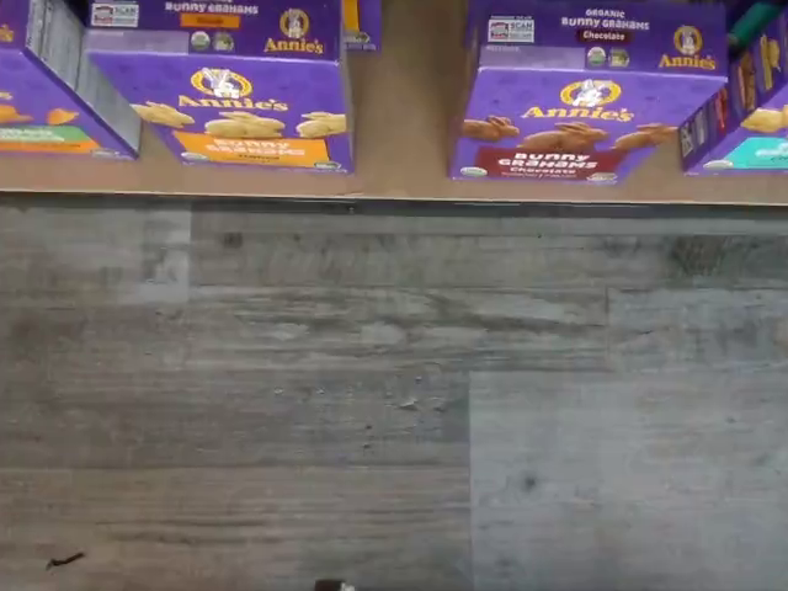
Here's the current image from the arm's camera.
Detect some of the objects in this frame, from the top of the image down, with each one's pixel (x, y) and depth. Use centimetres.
purple cracker box: [265, 83]; 43.2 cm
purple cracker box: [571, 90]; 43.2 cm
purple cracker box: [53, 100]; 47.3 cm
purple cracker box: [743, 129]; 51.7 cm

